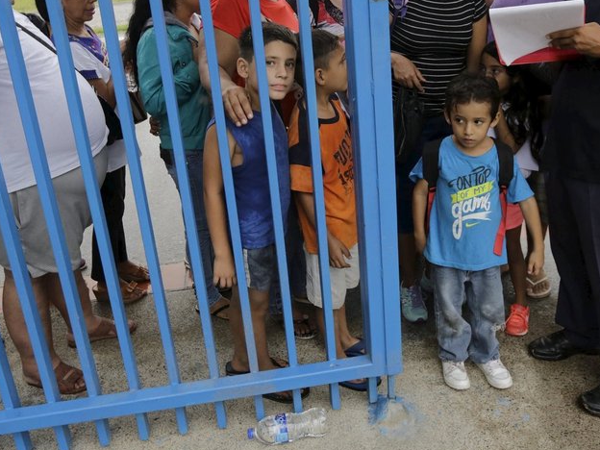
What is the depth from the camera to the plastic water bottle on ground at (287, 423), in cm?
203.1
